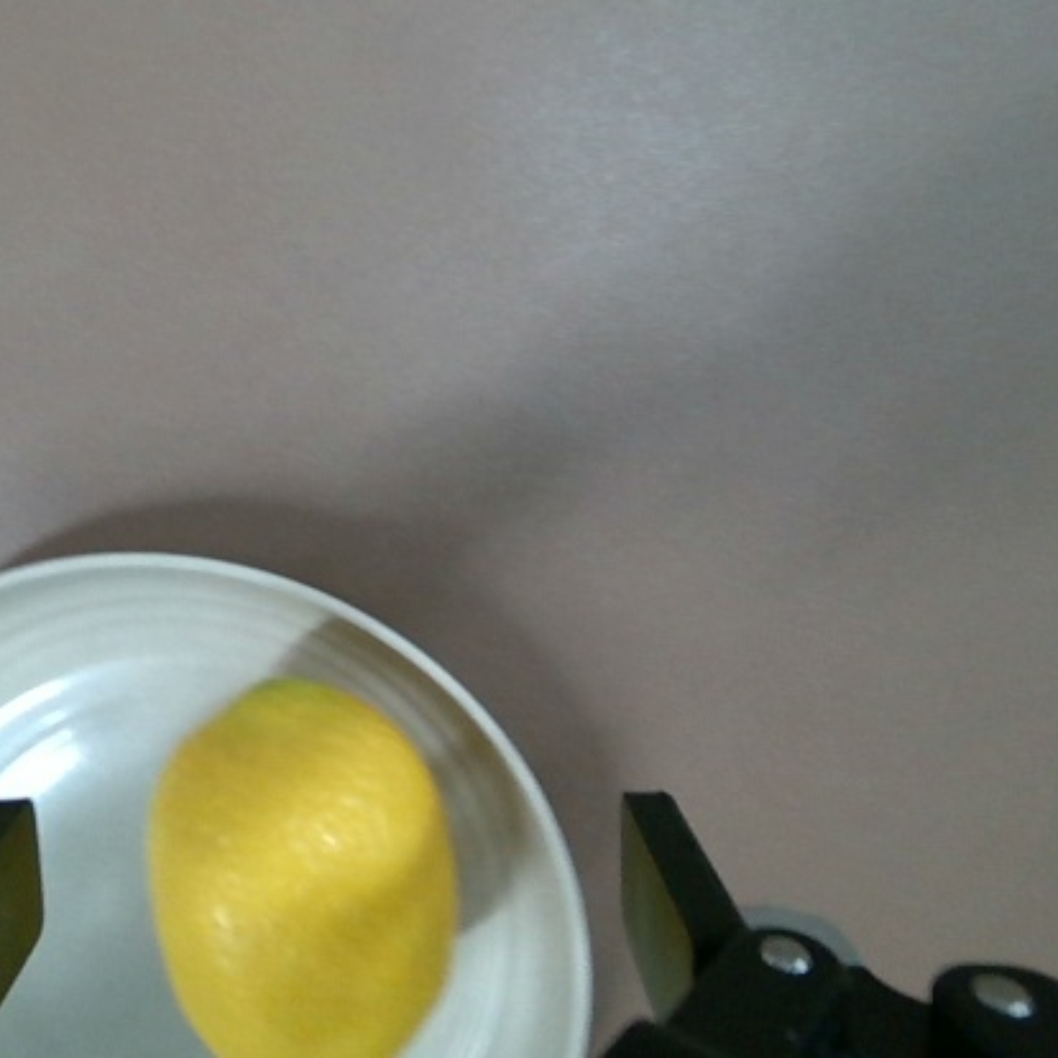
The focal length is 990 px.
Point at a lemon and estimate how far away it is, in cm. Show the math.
Position in the image: (302, 877)
Opposite edges: (149, 868), (453, 868)
Apparent size = 453 − 149 = 304 px
Real size ≈ 6.1 cm
Distance from the camera = focal length × real size / apparent size = 990 × 6.1 / 304 = 19.9 cm
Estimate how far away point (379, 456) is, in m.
0.240
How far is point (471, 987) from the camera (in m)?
0.235
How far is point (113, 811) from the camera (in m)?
0.239
